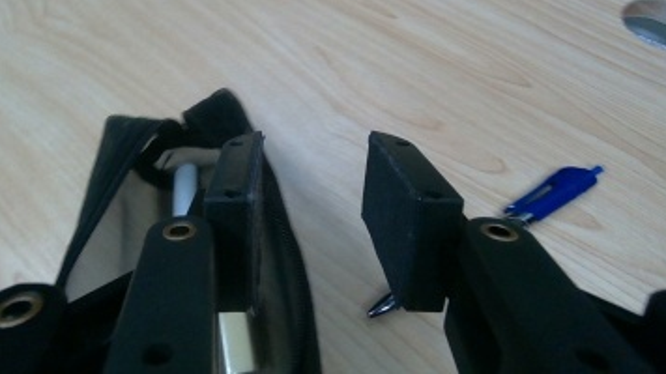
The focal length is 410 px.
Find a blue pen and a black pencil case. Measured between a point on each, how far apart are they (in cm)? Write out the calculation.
Blue pen: at (554, 189), depth ≈ 20.8 cm
Black pencil case: at (159, 234), depth ≈ 7.0 cm
Gap in the image plane ≈ 16.5 cm
Depth gap = 20.8 − 7.0 = 13.8 cm
Total distance = √(gap in the image plane² + depth gap²) = √(16.5² + 13.8²) = 21.5 cm
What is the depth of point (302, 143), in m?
0.243
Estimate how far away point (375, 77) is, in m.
0.264
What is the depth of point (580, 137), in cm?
23.2
